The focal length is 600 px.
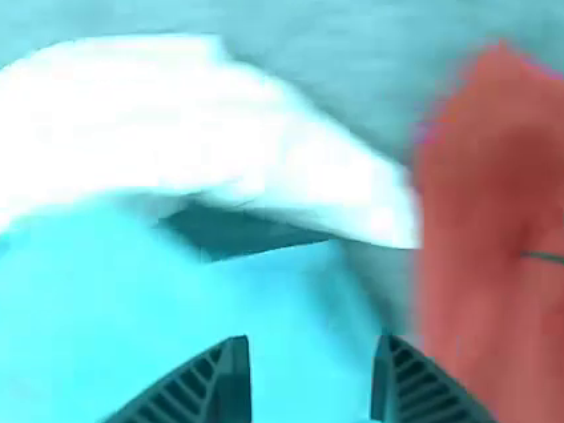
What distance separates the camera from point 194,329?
20.6cm

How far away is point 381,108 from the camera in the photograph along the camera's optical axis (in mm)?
279

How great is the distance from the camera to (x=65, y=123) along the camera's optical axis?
24.7 cm

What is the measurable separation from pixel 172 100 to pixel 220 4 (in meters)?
0.071

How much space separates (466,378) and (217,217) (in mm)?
130

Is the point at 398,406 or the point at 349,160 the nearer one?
the point at 398,406

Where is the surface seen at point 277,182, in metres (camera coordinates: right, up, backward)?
(-0.002, 0.012, -0.253)

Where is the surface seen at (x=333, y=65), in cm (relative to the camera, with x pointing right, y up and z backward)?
(2.4, 6.7, -28.4)

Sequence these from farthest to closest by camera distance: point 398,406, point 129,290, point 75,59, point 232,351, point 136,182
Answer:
point 75,59
point 136,182
point 129,290
point 232,351
point 398,406

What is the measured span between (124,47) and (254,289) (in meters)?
0.137

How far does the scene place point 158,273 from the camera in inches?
8.16

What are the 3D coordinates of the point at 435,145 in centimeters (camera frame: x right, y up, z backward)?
(6.6, 2.8, -26.2)

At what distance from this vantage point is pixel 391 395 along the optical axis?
0.357ft

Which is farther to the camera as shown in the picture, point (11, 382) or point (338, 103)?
point (338, 103)

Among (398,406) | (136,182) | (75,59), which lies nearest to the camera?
(398,406)

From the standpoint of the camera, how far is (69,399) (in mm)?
229

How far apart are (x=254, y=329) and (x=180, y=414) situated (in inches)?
4.11

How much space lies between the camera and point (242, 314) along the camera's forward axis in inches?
8.16

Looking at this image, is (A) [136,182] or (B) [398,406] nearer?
(B) [398,406]

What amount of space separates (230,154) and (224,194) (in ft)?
0.069

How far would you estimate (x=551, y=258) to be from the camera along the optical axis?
0.246 metres

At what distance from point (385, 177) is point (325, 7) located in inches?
3.39

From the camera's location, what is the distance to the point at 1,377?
229 millimetres
